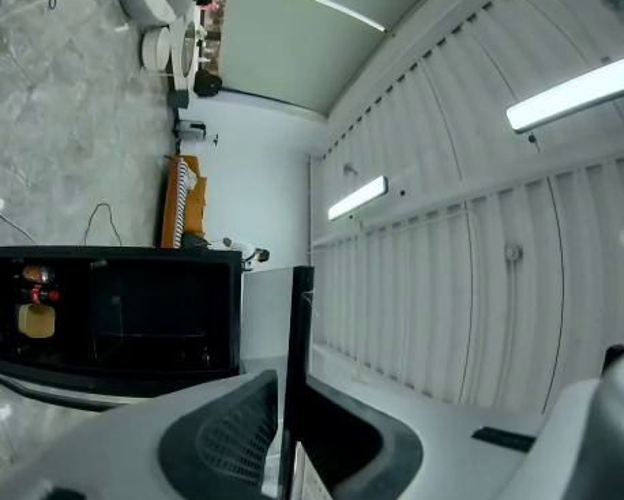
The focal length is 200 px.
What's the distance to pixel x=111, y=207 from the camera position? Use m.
1.20 meters

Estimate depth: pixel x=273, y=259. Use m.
3.55 meters

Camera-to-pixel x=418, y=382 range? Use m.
1.72 meters

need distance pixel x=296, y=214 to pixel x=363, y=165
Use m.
1.51 meters

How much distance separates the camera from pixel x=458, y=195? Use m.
1.53 meters

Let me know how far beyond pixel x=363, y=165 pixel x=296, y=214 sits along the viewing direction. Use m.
0.94 meters

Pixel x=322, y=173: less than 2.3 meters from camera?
No

